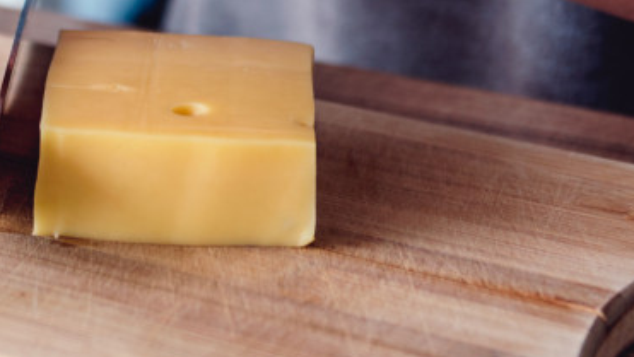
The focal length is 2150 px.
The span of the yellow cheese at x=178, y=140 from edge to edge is 8 cm.
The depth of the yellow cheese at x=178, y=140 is 64 cm.
